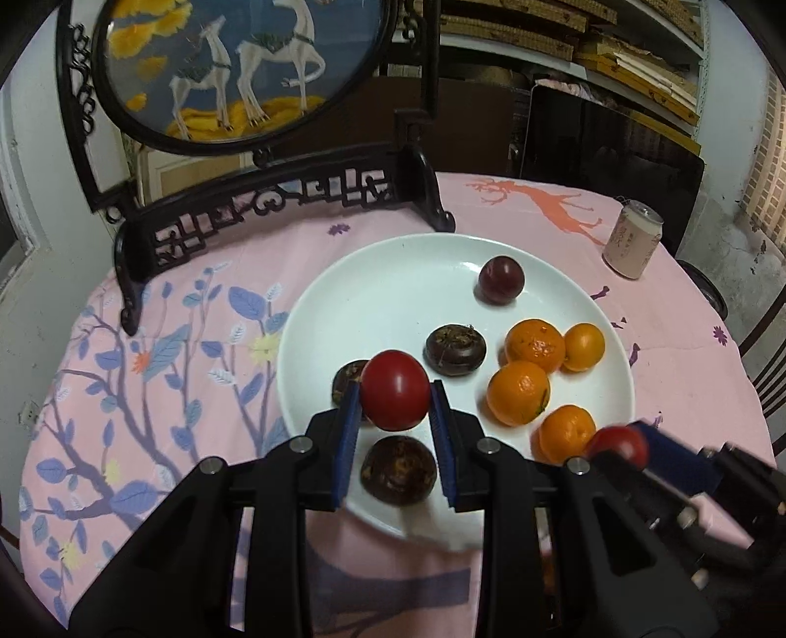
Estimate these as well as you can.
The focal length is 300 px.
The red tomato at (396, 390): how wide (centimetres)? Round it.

roughly 3 cm

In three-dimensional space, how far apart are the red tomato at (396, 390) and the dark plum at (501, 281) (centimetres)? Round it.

Just about 16 cm.

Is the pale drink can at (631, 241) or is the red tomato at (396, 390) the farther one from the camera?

The pale drink can is further away.

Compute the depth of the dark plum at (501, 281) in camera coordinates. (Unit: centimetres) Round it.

The camera is 24 cm from the dark plum at (501, 281).

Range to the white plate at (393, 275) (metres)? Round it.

That's 0.26 m.

